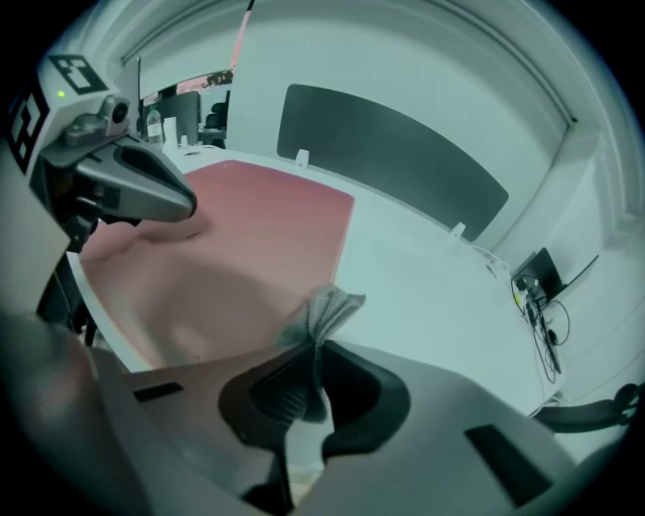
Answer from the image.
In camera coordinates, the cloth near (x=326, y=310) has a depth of 107 mm.
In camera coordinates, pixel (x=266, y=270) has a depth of 151 mm.
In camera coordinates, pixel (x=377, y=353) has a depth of 130 mm.
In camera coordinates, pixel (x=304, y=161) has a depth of 437 mm.
